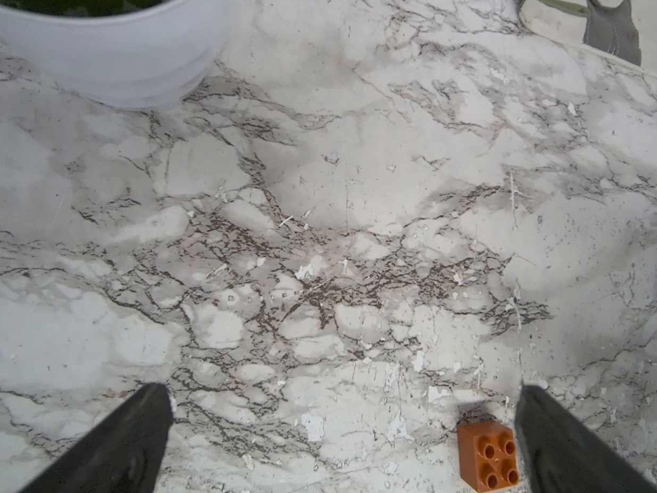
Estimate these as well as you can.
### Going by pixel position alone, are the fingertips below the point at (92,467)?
no

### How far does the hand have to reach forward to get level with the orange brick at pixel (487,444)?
7.9 centimetres

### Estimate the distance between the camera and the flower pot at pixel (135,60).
15.1 centimetres

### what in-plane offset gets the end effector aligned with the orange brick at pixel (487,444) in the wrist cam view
9.8 centimetres right, 15.4 centimetres down

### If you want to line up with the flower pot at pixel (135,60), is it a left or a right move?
left

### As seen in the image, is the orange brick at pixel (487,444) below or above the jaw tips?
below

